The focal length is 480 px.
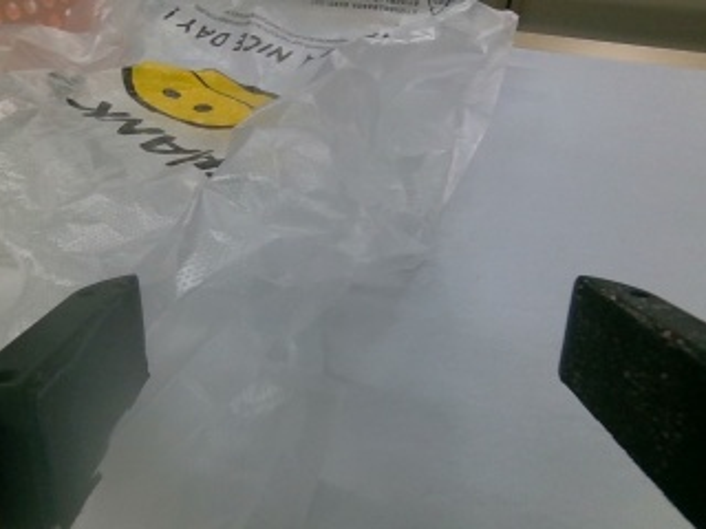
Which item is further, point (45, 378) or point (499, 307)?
point (499, 307)

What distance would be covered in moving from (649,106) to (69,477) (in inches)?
14.19

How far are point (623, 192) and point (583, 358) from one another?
19.6 cm

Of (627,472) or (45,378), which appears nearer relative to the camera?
(45,378)

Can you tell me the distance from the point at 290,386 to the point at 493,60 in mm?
247

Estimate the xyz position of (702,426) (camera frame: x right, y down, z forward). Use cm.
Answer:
(4.8, 2.2, 7.1)

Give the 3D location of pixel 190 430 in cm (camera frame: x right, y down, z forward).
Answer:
(-5.7, 5.9, 16.3)

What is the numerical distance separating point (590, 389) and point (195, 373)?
5.31 inches

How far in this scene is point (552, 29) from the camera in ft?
4.541

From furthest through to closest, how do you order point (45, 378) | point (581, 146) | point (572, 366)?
point (581, 146) → point (572, 366) → point (45, 378)

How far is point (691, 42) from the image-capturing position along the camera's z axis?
51.72 inches

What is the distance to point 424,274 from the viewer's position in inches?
8.48

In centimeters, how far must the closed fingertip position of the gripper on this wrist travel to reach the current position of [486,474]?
8.6

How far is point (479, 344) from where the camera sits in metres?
0.191

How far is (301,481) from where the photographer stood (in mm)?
154

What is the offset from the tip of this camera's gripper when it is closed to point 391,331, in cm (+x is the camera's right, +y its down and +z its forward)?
(1.7, 1.8, 8.1)

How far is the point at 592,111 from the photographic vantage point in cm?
31.2

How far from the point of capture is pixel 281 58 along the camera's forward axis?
34.4 cm

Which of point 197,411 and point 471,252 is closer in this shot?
point 197,411

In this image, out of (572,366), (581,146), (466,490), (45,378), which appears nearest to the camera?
(45,378)

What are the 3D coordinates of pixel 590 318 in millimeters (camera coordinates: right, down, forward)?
(43, 10, 91)

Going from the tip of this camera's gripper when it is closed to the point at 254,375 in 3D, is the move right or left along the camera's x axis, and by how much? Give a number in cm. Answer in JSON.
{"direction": "left", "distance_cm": 3.5}

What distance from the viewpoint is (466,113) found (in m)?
0.291

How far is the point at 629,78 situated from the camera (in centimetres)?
34.3

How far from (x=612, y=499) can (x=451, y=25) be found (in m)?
0.266

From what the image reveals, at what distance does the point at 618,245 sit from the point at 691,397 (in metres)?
0.176

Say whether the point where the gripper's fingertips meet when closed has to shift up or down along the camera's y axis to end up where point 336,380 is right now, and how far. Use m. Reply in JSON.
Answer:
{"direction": "down", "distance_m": 0.035}
